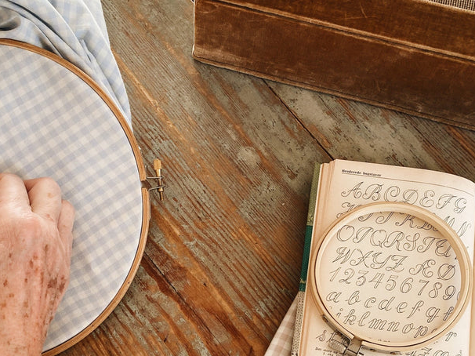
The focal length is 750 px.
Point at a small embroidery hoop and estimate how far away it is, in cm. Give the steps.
Pixel: (366, 339)
Opposite edges: (325, 320), (458, 237)
Apparent size = √((458 - 325)² + (320 - 237)²) = 157 px
Actual size ≈ 12.2 cm
Depth = focal length · actual size / apparent size = 750 · 12.2 / 157 = 58.3 cm
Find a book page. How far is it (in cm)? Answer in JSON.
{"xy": [388, 288], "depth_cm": 58.7}
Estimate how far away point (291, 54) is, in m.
0.633
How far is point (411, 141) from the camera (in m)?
0.660
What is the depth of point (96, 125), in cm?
58.4
